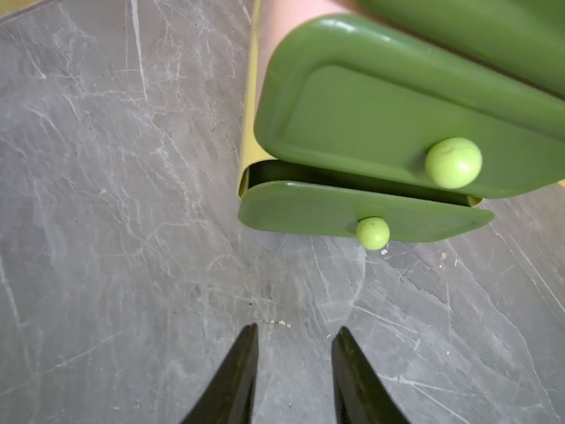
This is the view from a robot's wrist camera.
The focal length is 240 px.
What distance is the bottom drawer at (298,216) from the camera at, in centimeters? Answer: Approximately 16.0 cm
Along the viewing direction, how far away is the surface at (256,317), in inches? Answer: Approximately 6.8 in
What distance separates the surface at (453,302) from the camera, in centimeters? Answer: Approximately 22.7 cm
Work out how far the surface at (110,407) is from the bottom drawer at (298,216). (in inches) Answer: Approximately 5.8 in
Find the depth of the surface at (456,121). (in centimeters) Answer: Approximately 9.9 cm
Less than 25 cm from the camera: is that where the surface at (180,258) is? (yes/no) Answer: Yes
